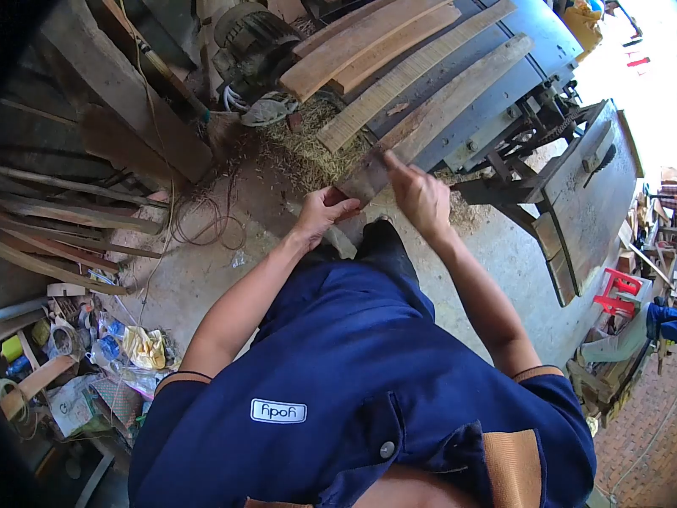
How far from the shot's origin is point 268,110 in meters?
1.081

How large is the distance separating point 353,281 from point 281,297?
0.365ft

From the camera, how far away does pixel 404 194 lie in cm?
39.0

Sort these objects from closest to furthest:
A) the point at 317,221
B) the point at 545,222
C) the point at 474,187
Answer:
the point at 317,221
the point at 545,222
the point at 474,187

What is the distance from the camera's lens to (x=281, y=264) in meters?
0.382

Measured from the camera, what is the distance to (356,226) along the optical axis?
48.78 inches

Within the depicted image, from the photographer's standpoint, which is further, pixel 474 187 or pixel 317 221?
pixel 474 187

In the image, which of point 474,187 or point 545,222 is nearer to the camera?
point 545,222

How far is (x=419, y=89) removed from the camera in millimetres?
438

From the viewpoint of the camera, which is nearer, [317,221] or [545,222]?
[317,221]

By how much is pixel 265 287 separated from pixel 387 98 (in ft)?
1.308

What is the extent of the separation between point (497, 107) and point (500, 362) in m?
0.545

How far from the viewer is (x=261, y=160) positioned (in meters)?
1.183

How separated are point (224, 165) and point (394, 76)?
1.011 metres

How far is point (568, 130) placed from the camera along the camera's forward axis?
18.79 inches

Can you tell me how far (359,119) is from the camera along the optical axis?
0.429 meters

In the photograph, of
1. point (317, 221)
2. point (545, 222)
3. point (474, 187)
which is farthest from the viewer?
point (474, 187)

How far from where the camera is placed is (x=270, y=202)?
4.039 ft

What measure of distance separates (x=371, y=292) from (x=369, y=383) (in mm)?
206

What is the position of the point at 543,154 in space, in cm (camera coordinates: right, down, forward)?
(132.5, -67.0, 122.7)

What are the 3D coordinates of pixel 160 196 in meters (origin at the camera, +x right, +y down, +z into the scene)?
(-0.985, -0.309, 1.154)

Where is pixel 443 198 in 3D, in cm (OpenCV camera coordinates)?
(16.6, -8.9, 38.5)

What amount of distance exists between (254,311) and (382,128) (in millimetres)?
389
